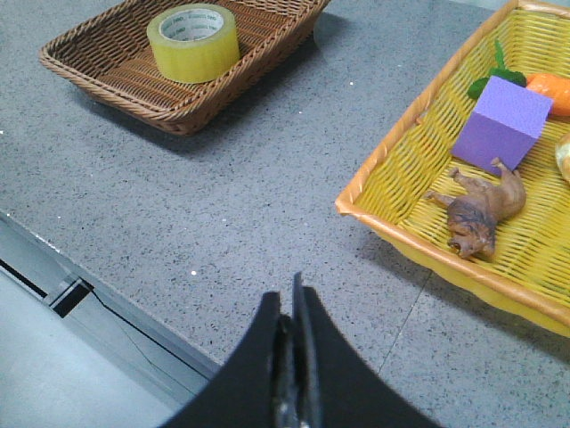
Looking at this photo, is the spot at [364, 79] or the spot at [497, 365] farther from where the picture was taken?
Answer: The spot at [364, 79]
Looking at this photo, is the spot at [77, 399] or the spot at [107, 152] farther from where the picture was taken?
Answer: The spot at [77, 399]
what depth is the spot at [143, 395] at
(in cm)
Answer: 112.8 centimeters
